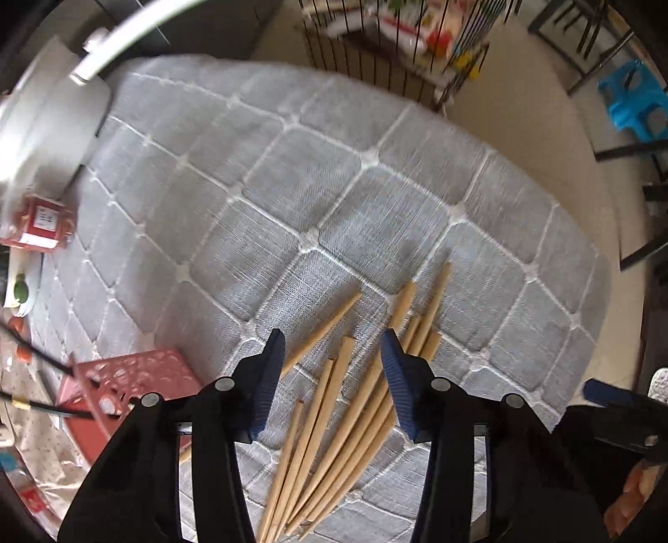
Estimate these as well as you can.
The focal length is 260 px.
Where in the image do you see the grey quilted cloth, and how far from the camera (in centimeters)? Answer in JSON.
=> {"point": [292, 188], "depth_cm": 16.7}
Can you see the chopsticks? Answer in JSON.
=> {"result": true}
